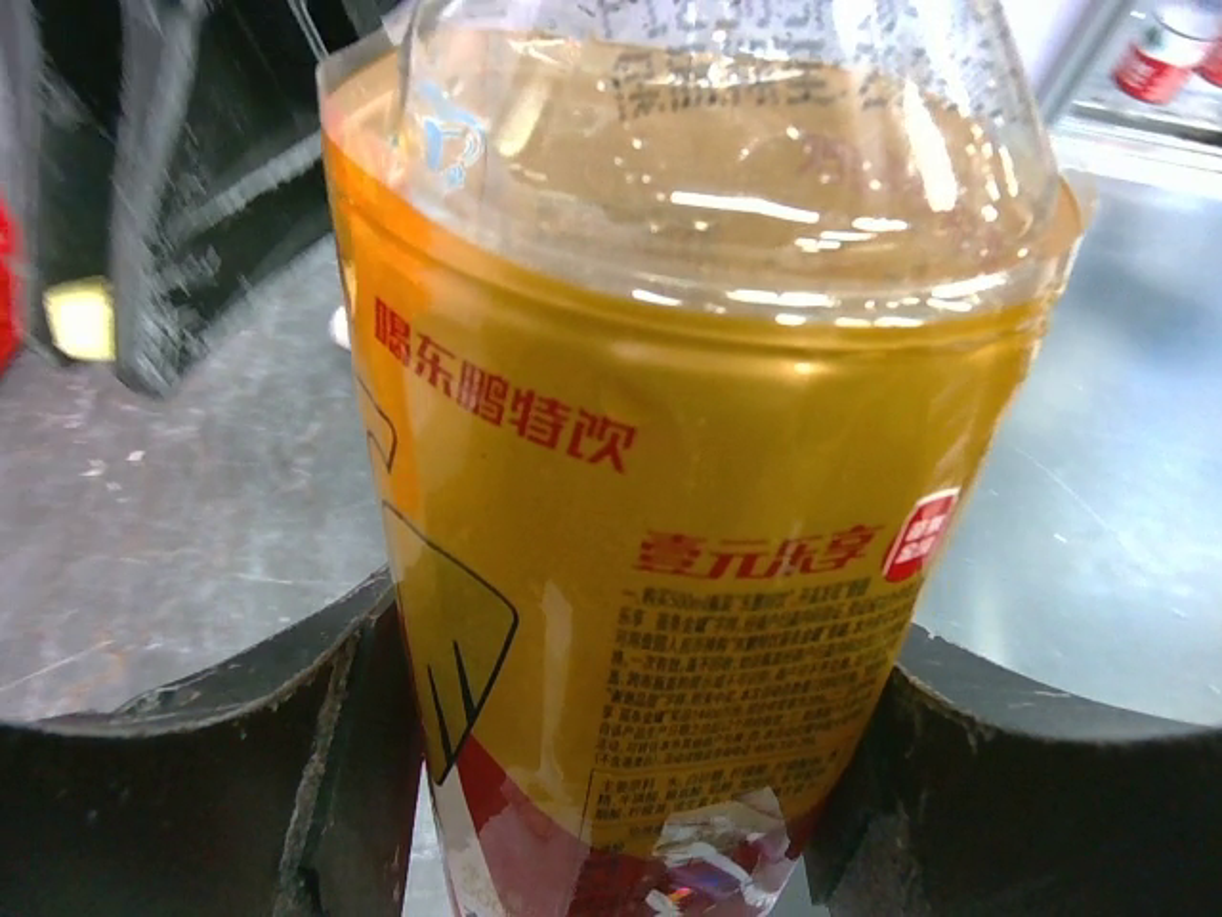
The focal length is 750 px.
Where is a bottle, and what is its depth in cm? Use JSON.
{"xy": [707, 276], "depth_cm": 5.1}
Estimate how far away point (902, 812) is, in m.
0.075
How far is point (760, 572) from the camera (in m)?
0.062
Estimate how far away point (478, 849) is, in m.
0.097
